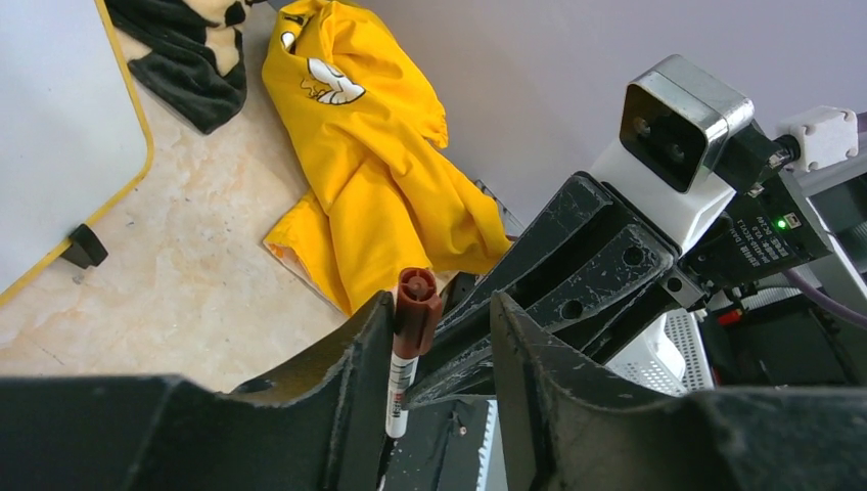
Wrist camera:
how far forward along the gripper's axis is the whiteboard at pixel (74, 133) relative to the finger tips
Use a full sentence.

Looking down the gripper's axis, the fingertips are behind the whiteboard at pixel (74, 133) by 15.2 cm.

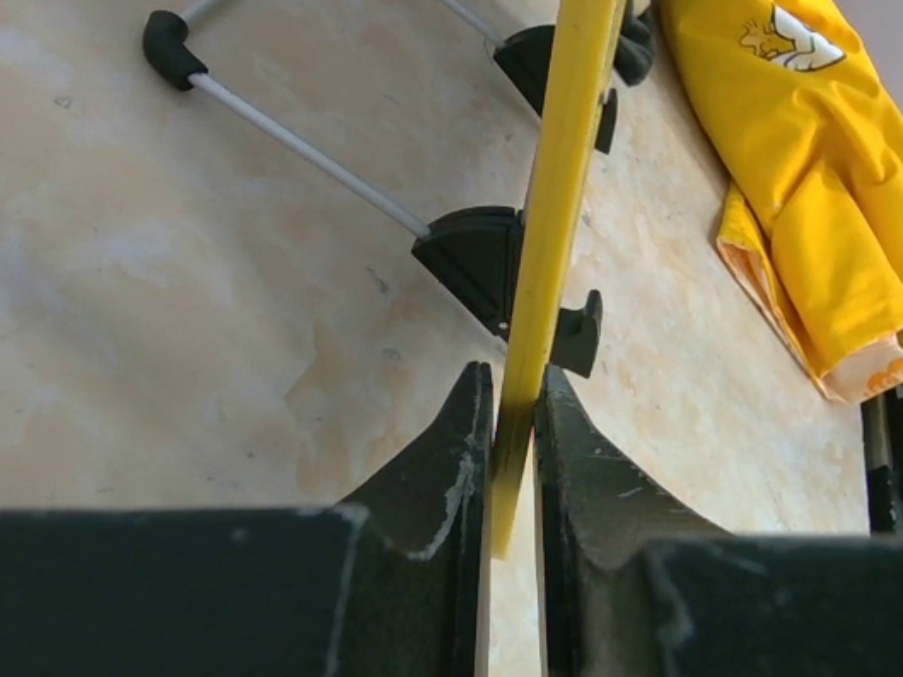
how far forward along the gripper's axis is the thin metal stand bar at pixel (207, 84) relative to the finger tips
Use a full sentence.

Looking down the gripper's axis, the fingertips are behind the thin metal stand bar at pixel (207, 84) by 10.4 cm.

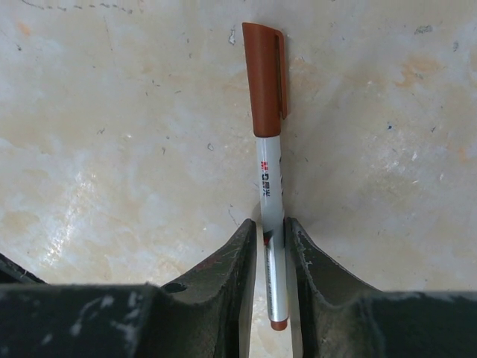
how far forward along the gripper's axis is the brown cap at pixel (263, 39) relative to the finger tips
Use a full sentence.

Looking down the gripper's axis, the fingertips are behind the brown cap at pixel (263, 39) by 3.4 cm.

